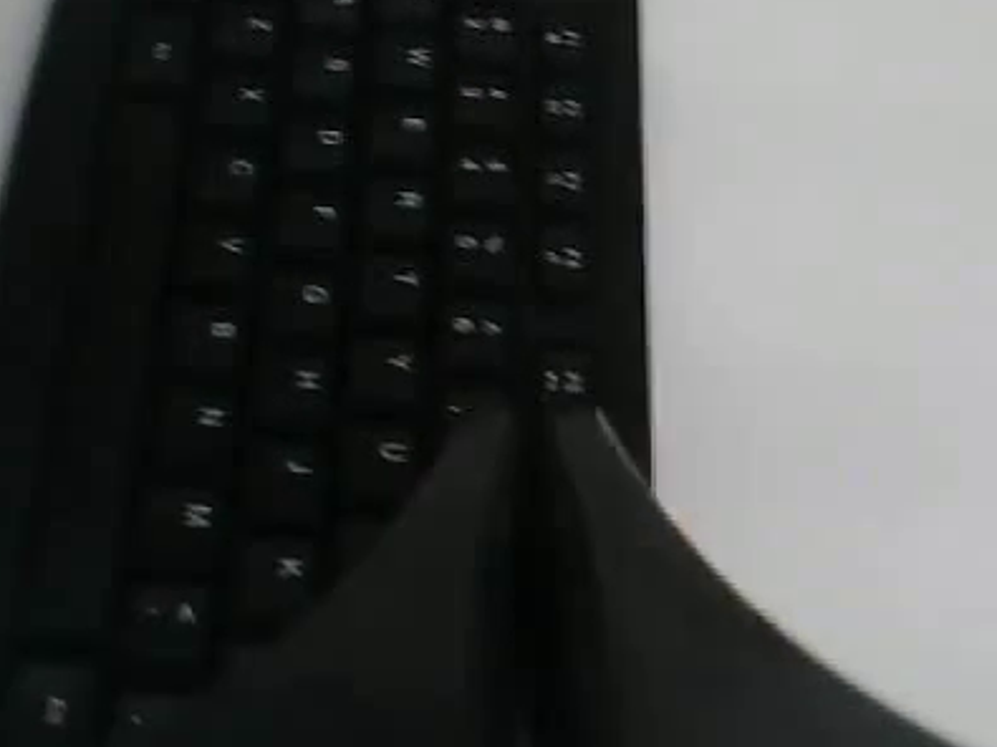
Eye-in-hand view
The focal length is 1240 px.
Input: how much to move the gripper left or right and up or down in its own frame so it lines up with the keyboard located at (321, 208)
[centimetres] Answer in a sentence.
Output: It's 4.3 centimetres left and 2.2 centimetres down in the gripper's frame.
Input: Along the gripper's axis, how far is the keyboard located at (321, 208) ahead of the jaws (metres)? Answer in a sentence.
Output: The forward offset of the keyboard located at (321, 208) from the gripper's fingertips along the gripper's axis is 0.160 metres.
